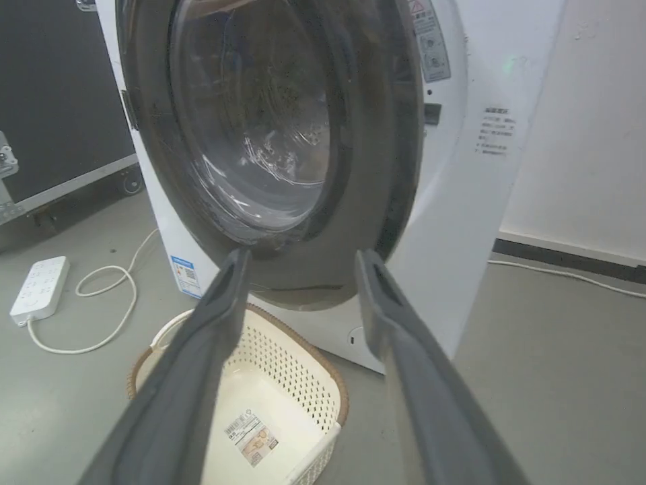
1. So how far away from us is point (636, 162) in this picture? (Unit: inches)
28.9 inches.
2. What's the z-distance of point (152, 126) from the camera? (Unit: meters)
0.507 meters.
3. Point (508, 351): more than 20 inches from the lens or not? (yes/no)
Yes.
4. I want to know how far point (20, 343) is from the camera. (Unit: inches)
27.3 inches.
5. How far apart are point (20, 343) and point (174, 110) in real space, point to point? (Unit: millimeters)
677 millimeters.
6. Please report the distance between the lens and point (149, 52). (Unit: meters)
0.449 meters.
